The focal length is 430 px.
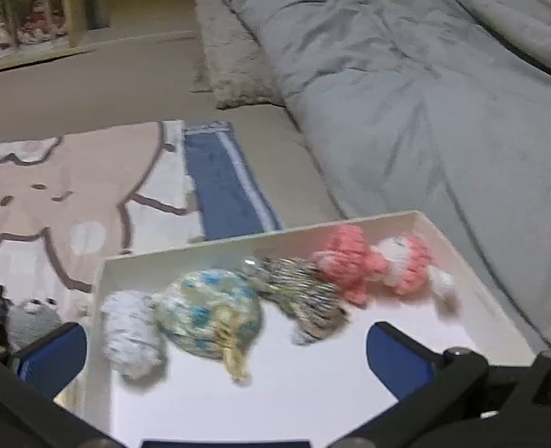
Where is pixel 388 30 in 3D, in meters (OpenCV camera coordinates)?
(0.193, -0.318, 0.651)

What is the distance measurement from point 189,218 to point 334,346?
0.220m

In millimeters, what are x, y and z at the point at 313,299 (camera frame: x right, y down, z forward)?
(31, 61, 347)

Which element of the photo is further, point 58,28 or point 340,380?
point 58,28

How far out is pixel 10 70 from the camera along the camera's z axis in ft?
3.203

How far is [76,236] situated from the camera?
1.502ft

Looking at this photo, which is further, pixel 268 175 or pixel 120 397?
pixel 268 175

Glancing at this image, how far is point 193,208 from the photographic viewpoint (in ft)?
1.589

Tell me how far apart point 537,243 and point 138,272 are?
1.150 feet

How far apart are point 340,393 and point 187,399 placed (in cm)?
11.7

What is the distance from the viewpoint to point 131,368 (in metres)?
0.297

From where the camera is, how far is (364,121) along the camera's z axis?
21.01 inches

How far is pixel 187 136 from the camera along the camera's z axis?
0.653 meters

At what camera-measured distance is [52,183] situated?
21.42 inches

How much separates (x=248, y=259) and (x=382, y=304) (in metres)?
0.131

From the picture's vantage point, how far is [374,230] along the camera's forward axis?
1.369 ft

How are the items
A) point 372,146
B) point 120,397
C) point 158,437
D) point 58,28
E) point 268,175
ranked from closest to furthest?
point 158,437
point 120,397
point 372,146
point 268,175
point 58,28
